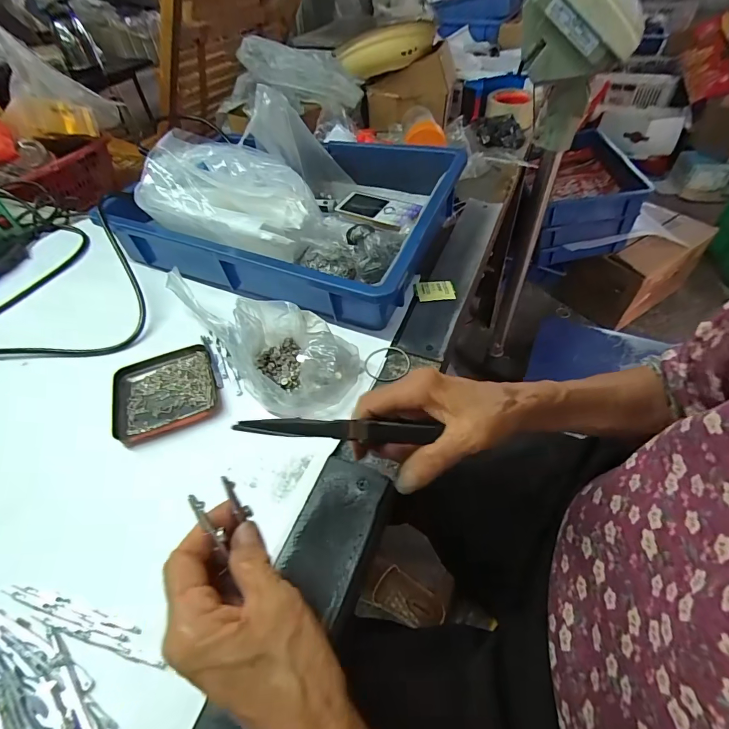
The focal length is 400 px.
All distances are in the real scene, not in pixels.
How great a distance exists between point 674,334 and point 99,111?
1.787 m

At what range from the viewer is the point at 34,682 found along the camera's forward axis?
249mm

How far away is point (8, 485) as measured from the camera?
1.188ft

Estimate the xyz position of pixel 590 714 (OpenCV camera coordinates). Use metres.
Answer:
(0.134, 0.207, 0.237)

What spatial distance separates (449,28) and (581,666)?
1682 mm

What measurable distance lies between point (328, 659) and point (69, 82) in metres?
1.217

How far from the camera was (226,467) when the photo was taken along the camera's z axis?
35.5cm

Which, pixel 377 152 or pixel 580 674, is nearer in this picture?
pixel 580 674

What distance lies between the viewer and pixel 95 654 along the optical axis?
26.5 cm

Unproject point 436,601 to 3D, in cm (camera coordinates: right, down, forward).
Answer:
(15.3, 50.2, 85.0)

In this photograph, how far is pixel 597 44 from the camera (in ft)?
1.694

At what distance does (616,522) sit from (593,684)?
96mm

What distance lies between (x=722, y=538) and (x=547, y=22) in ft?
2.129

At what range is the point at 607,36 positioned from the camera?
50.1cm

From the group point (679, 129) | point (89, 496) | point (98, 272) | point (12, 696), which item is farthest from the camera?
point (679, 129)

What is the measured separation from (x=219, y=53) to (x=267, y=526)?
4.994 feet

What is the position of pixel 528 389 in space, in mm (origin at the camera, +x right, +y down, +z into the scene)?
(114, 17, 279)

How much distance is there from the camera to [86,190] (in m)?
0.971

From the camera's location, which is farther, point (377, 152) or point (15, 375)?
point (377, 152)

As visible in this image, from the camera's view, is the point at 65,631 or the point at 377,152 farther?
the point at 377,152

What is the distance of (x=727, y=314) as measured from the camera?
0.944 feet

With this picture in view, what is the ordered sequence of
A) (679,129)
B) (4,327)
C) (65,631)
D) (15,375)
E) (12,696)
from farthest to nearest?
(679,129) → (4,327) → (15,375) → (65,631) → (12,696)

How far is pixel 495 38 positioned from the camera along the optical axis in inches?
49.08
